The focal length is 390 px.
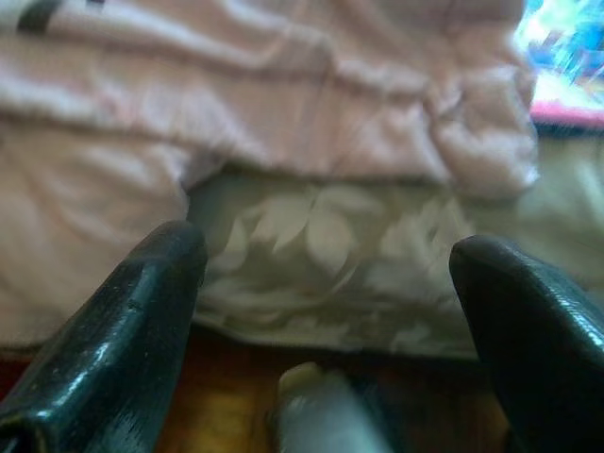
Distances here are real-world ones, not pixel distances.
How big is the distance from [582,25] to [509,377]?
32.2 cm

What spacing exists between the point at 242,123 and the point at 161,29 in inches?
2.41

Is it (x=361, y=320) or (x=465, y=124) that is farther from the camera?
(x=361, y=320)

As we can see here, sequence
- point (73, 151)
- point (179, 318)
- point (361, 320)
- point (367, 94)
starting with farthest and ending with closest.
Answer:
point (361, 320) > point (367, 94) > point (73, 151) > point (179, 318)

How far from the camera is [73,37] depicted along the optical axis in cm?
18.6

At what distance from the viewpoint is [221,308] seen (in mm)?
333

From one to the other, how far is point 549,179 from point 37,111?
0.954 feet

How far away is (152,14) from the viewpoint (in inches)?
7.67

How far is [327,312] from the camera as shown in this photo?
1.157 ft

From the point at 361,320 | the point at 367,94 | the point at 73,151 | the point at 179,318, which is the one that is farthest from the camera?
the point at 361,320

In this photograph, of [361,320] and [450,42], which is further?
[361,320]

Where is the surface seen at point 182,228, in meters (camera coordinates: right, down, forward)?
(-0.029, 0.000, 0.093)

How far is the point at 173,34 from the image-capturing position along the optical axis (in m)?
0.193

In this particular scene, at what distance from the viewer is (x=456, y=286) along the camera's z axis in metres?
0.099

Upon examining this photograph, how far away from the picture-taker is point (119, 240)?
0.657 ft

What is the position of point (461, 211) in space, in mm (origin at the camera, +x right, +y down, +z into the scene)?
(99, -12, 235)

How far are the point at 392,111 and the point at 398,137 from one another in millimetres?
15

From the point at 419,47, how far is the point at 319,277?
6.42 inches

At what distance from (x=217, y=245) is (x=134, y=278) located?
189mm

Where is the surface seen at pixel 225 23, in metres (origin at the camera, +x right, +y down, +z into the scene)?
(-0.041, -0.111, 0.199)

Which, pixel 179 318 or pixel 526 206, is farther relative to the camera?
pixel 526 206

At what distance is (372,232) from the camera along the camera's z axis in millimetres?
243

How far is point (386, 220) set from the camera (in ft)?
0.787
